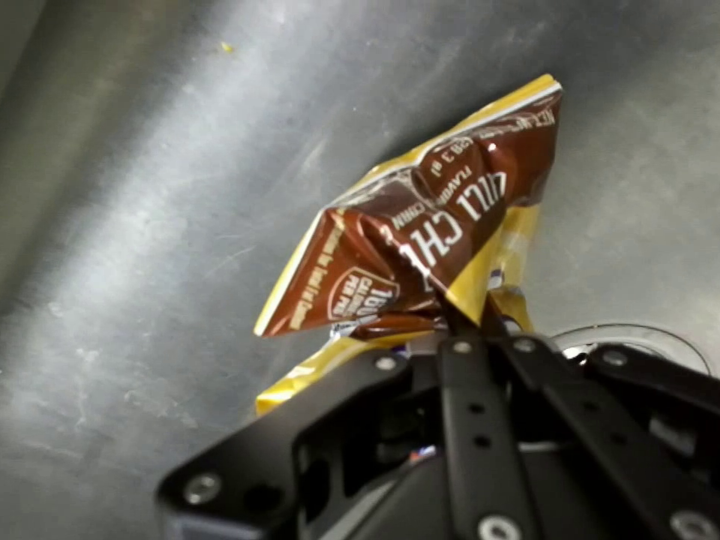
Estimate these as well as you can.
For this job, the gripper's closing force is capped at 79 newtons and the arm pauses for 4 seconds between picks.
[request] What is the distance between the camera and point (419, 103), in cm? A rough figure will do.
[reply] 19
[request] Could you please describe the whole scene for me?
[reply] The camera looks down at a scuffed grey metal surface that looks like the bottom of a sink. A shiny brown and yellow snack packet with white lettering sits at the tips of a black mechanical gripper. Part of a round metal fitting, which looks like a drain, shows on the right.
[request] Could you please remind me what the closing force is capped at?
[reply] 79 newtons
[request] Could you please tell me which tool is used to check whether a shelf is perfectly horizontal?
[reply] A spirit level
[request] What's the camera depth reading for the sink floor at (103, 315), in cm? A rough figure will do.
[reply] 24
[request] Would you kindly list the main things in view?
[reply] Snack bag, black gripper, metal surface, round metal fitting
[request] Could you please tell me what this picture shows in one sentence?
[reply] A black gripper is at a crumpled brown and yellow snack bag over a grey metal surface.
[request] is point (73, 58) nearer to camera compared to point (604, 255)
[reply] yes
